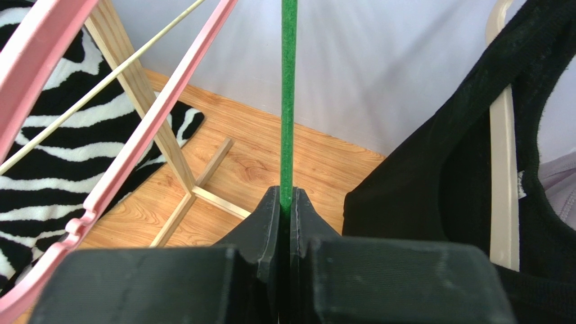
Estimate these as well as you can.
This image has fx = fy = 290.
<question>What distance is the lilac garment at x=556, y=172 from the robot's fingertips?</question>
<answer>0.277 m.</answer>
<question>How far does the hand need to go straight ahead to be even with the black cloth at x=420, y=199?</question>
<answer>0.076 m.</answer>
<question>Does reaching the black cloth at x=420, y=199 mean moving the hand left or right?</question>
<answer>Right.</answer>
